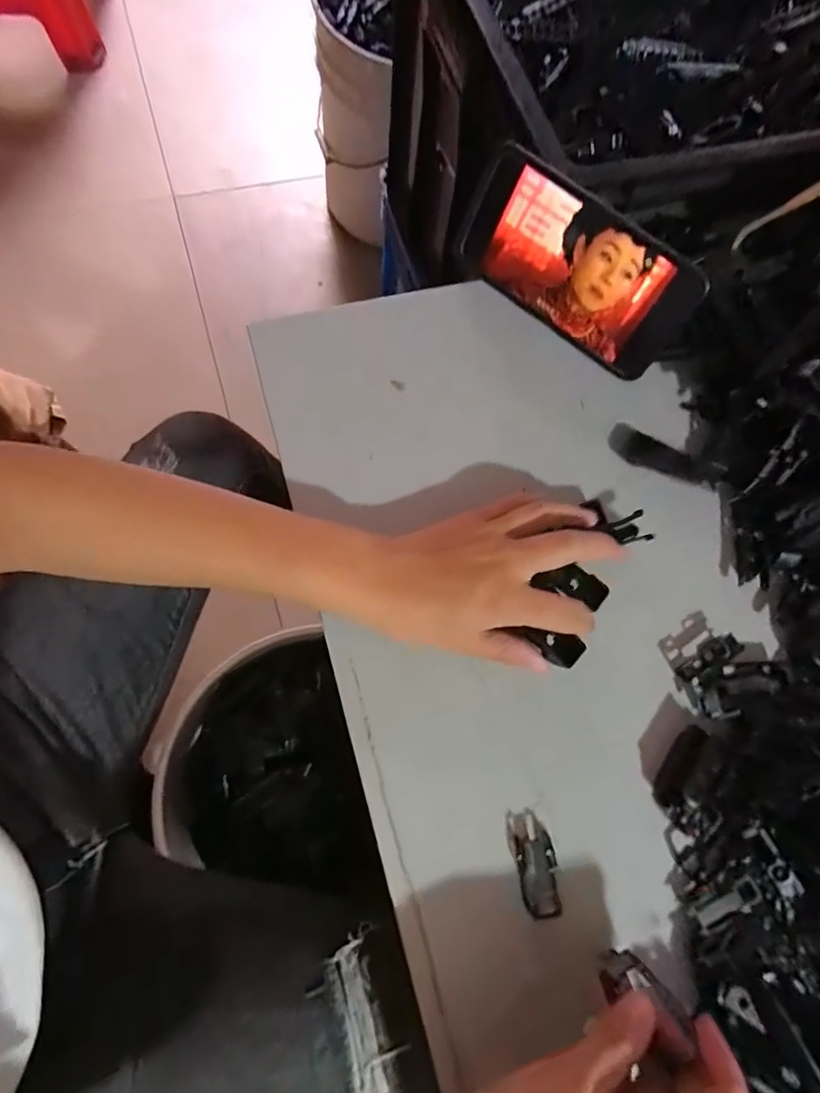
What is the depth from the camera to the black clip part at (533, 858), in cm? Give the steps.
Edges: (523, 809), (551, 919)
True span parallel to the image plane ≈ 6.3 cm
Apparent span = √((551 − 523)² + (919 − 809)²) = 114 px
Focal length ≈ 530 px
Distance = focal length × true span ÷ apparent span = 530 × 6.3 ÷ 114 = 29.3 cm
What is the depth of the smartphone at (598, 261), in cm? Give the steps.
Edges: (474, 198), (679, 336)
True span parallel to the image plane ≈ 17.0 cm
Apparent span = √((679 − 474)² + (336 − 198)²) = 247 px
Distance = focal length × true span ÷ apparent span = 530 × 17.0 ÷ 247 = 36.5 cm
